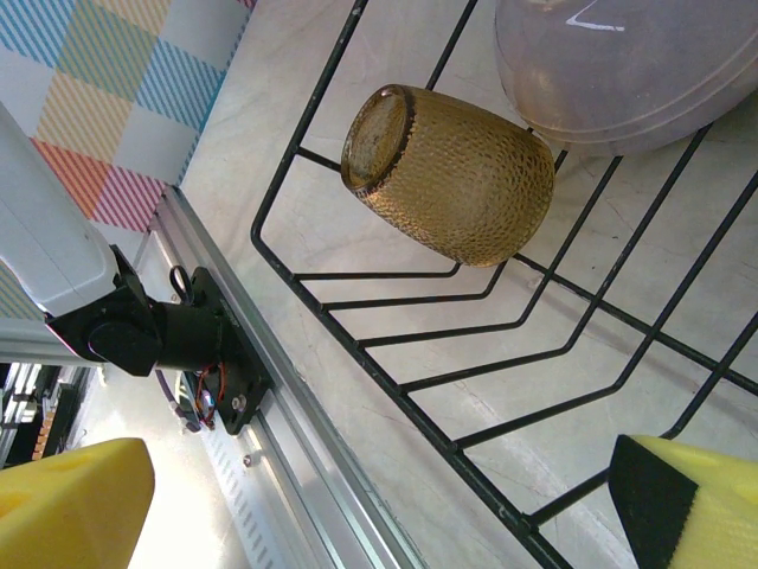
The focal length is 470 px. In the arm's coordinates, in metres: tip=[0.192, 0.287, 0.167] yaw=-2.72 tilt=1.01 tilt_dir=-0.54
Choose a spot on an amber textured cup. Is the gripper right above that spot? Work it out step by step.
Amber textured cup: at (451, 172)
Where the gripper would land: (621, 442)
Gap right in the image ≈ -0.022 m
Gap up in the image ≈ 0.105 m
Image right, in the arm's axes = (cos(yaw), sin(yaw)) = (cos(-2.72), sin(-2.72)) = (-0.912, -0.409)
Image up, in the arm's axes = (-sin(yaw), cos(yaw)) = (0.409, -0.912)
Move = gap right * image right + gap up * image up = -0.022 * (-0.912, -0.409) + 0.105 * (0.409, -0.912) = (0.063, -0.087) m
Target = tip + move = (0.192, 0.287) + (0.063, -0.087) = (0.255, 0.200) m
Distance to move = sqrt(0.063^2 + (-0.087)^2) = 0.107 m
Lined up (within 0.02 m)? 0.107 >= 0.02, so no
